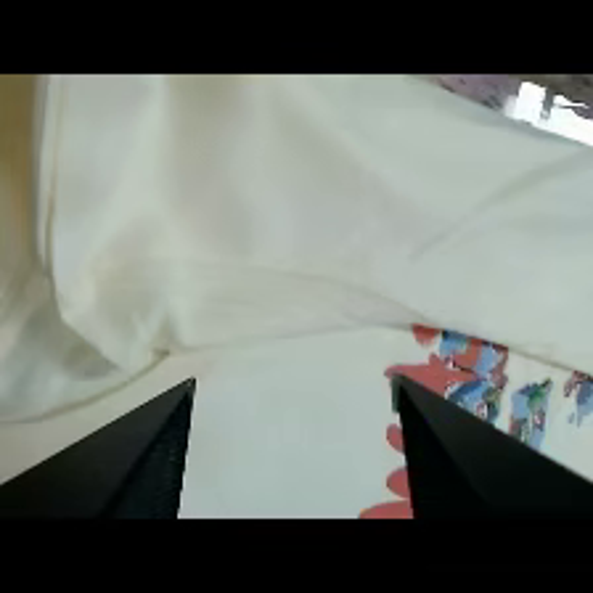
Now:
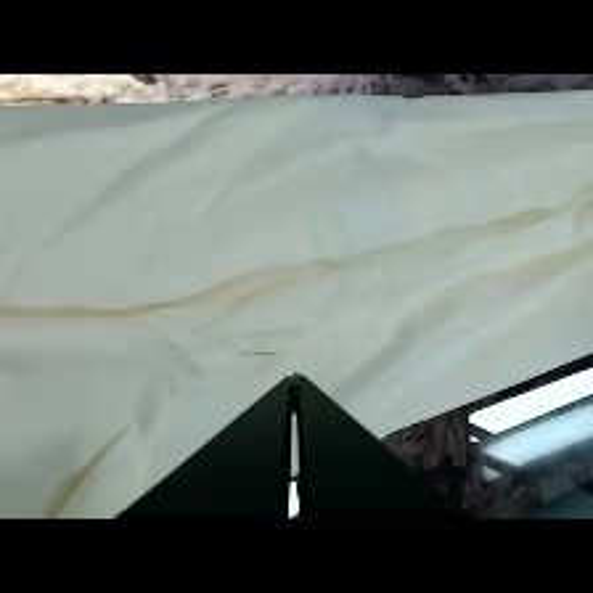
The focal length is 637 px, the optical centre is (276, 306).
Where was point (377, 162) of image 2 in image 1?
out of view
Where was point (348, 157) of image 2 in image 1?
out of view
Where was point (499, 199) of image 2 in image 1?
out of view
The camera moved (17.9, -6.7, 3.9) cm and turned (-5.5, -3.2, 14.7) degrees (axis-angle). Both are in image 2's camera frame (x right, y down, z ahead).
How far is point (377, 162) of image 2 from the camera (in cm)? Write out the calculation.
Same point in image 1: out of view, so can't triangulate
Depth by eye ~ 36.9 cm
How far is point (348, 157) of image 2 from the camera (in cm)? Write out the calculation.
Same point in image 1: out of view, so can't triangulate
Depth by eye ~ 35.9 cm
